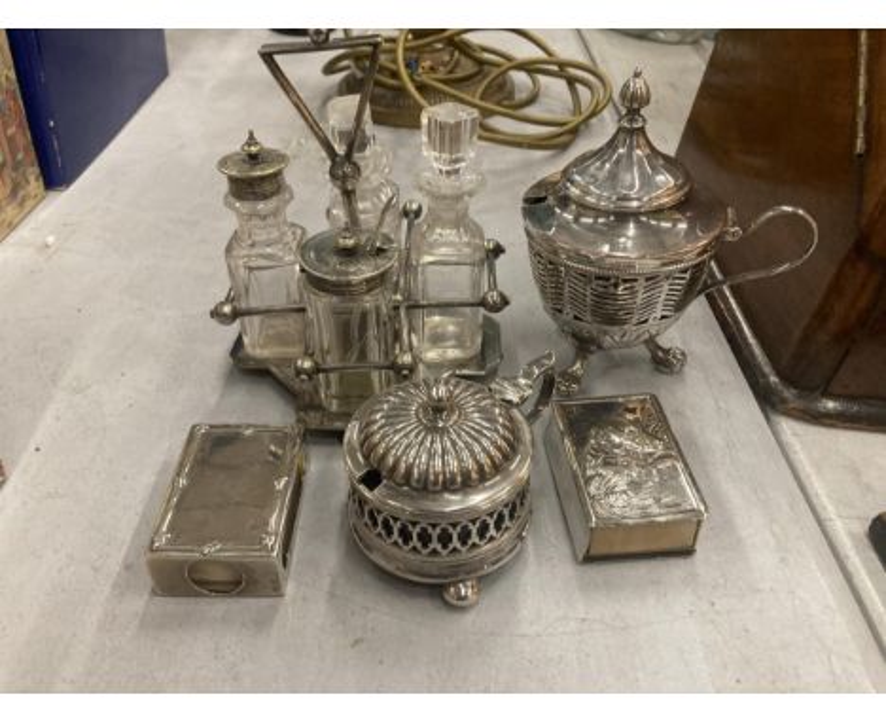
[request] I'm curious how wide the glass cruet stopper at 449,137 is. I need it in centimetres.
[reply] 1.9 cm
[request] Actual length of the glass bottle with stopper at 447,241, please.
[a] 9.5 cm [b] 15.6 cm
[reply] a
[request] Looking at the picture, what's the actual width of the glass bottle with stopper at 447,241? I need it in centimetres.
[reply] 2.6 cm
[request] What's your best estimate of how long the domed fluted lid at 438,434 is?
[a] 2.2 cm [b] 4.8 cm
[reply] b
